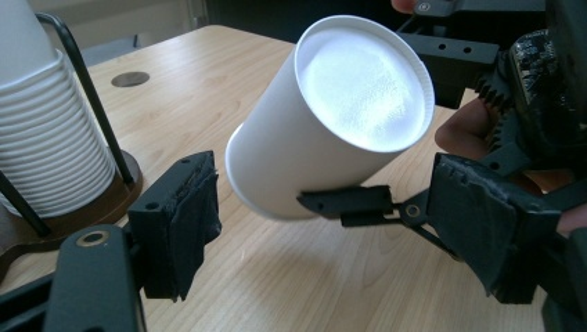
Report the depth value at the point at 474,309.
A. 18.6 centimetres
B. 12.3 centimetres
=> A
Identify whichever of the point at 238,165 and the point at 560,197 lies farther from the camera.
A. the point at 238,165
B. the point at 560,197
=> A
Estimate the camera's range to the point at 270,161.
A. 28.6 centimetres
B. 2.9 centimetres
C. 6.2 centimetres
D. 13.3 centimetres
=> D
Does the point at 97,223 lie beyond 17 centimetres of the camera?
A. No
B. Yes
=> B
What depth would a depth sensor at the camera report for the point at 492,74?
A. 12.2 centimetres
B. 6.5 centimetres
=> A
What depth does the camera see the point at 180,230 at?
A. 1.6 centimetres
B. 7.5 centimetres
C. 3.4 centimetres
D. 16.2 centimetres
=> B
